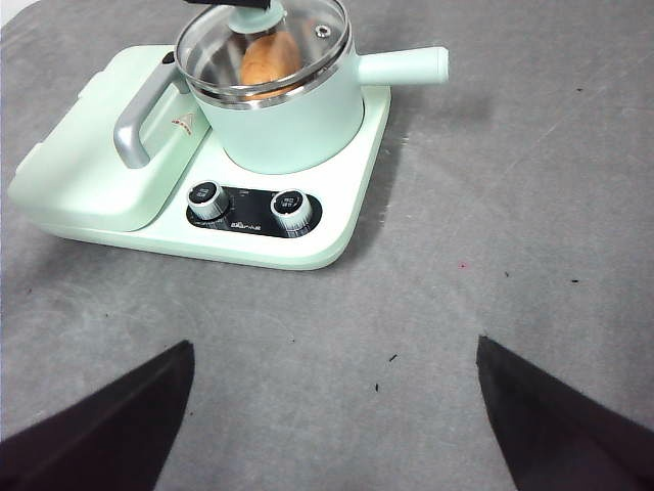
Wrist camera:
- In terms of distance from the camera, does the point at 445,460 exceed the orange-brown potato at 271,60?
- No.
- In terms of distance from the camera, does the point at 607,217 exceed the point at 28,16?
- No.
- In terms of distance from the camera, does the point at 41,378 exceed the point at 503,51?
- No.
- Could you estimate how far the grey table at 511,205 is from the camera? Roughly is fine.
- 0.44 metres.
